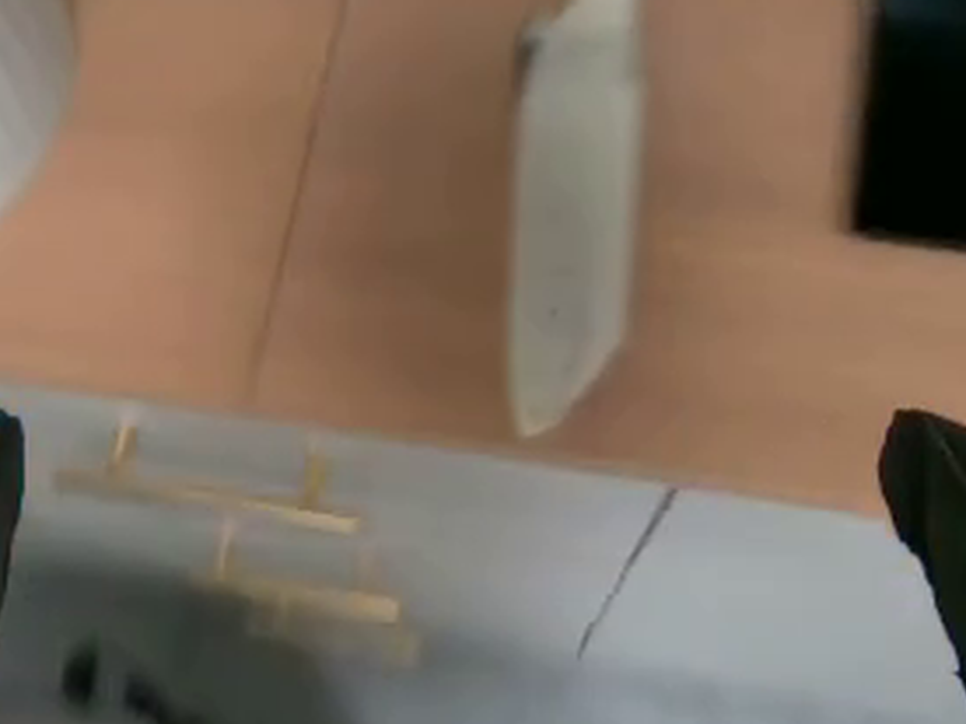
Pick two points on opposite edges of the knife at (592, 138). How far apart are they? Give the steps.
True size ≈ 4.7 cm
Edges: (517, 135), (643, 140)
Size in pixels = √((643 − 517)² + (140 − 135)²) = 126 px
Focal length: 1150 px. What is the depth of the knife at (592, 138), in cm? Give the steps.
Distance from the camera = focal length × true size ÷ size in pixels = 1150 × 4.7 ÷ 126 = 42.9 cm
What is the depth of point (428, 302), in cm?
42.2
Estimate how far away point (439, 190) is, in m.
0.43
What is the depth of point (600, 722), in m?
1.15
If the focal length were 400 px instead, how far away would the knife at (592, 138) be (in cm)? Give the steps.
Distance from the camera = focal length × true size ÷ size in pixels = 400 × 4.7 ÷ 126 = 14.9 cm
